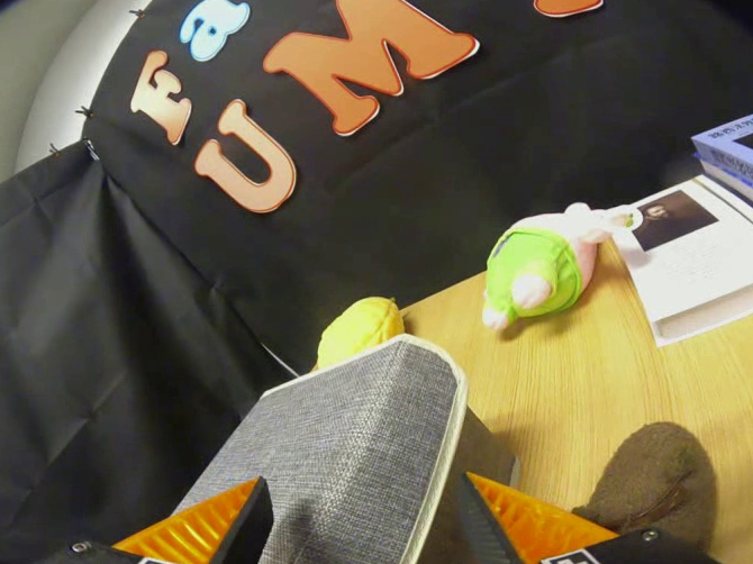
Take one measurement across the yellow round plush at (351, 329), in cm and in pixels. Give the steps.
Actual size ≈ 14.8 cm
Edge pixels: (319, 344), (398, 309)
Size in pixels = √((398 - 319)² + (344 - 309)²) = 86 px
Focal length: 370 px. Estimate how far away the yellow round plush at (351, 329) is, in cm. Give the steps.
Distance = focal length × actual size / size in pixels = 370 × 14.8 / 86 = 63.7 cm
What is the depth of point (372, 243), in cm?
80.1
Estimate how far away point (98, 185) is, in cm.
94.8
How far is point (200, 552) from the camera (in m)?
0.082
